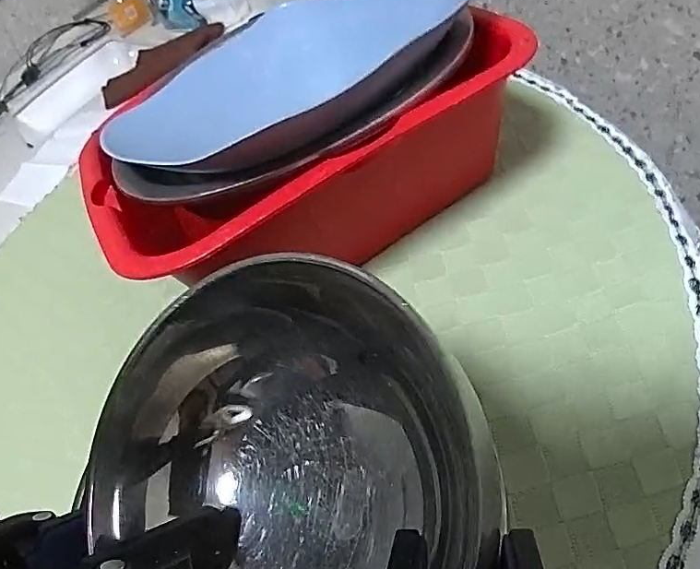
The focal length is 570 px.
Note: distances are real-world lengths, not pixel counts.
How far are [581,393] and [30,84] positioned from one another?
1.666 m

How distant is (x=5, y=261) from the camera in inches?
18.08

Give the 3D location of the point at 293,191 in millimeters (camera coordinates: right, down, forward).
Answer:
(-21, -35, 209)

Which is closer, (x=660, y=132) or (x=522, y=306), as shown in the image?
(x=522, y=306)

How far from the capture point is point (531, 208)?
10.83 inches

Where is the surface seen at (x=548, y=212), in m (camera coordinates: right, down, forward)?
(0.096, -0.038, 0.270)

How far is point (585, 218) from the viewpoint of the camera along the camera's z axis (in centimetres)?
26.0

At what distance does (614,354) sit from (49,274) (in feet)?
1.306

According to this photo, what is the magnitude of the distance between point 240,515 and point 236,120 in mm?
239

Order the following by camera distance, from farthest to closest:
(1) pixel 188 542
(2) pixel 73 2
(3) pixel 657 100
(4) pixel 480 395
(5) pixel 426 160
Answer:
(2) pixel 73 2, (3) pixel 657 100, (5) pixel 426 160, (4) pixel 480 395, (1) pixel 188 542

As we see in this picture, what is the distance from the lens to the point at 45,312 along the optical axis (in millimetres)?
373

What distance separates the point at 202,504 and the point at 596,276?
0.612 ft

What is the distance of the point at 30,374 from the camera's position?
0.334 metres

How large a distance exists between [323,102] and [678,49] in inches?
14.72

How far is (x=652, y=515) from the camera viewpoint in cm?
16.2

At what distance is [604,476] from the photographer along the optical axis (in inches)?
7.01

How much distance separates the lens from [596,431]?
0.190m

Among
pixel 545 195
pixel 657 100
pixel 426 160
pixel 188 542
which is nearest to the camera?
pixel 188 542

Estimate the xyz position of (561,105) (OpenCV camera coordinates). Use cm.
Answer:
(12.6, -11.7, 32.8)

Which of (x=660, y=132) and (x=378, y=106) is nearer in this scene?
(x=378, y=106)

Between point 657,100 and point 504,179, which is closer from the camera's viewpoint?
point 504,179

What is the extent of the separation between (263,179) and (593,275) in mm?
147

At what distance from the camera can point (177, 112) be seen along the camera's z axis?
31.6 cm
